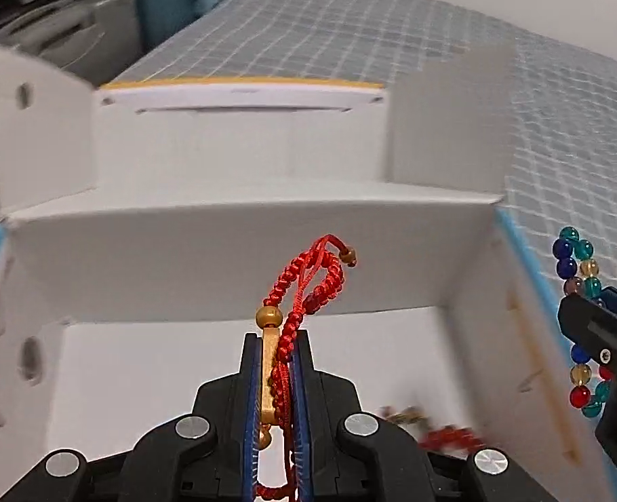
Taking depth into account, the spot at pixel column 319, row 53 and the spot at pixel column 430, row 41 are 11 inches apart.
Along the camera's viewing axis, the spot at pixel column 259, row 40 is 31 inches out.
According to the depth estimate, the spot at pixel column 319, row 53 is 30 inches from the camera.
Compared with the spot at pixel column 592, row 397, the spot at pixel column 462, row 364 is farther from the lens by 7 inches.
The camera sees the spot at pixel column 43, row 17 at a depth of 22 inches.
